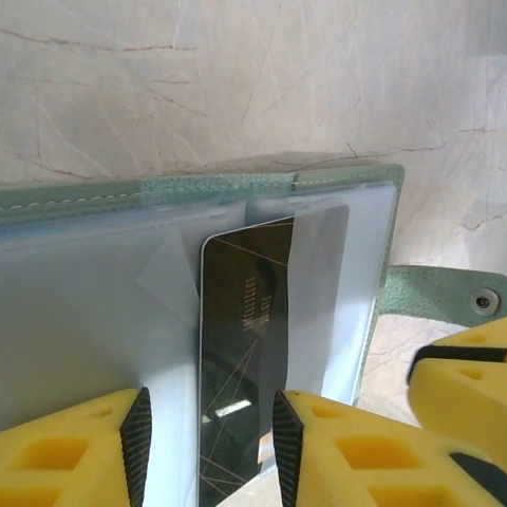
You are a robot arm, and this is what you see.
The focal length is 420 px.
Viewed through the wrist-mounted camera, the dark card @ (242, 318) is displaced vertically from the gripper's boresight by 0.6 cm up.
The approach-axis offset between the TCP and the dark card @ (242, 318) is 2.8 cm.
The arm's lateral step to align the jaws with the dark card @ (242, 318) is 0.8 cm right.
